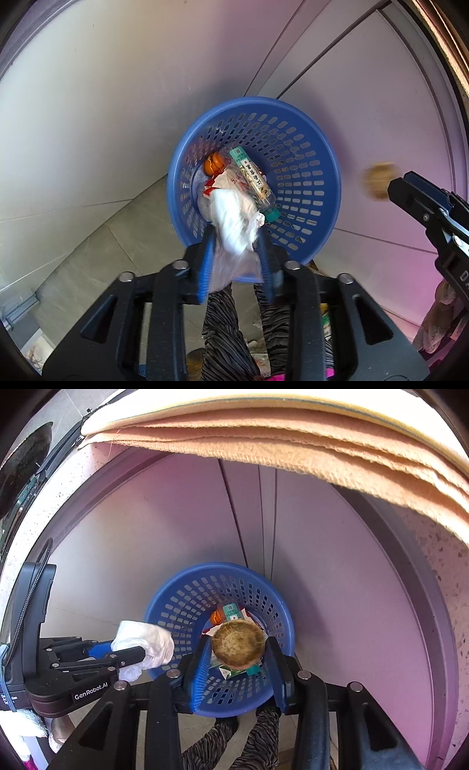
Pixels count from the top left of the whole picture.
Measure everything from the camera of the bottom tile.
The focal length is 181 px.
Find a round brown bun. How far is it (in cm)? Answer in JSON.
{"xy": [237, 643], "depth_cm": 11.3}
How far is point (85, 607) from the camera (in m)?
0.307
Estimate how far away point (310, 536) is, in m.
0.189
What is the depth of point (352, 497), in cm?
9.6
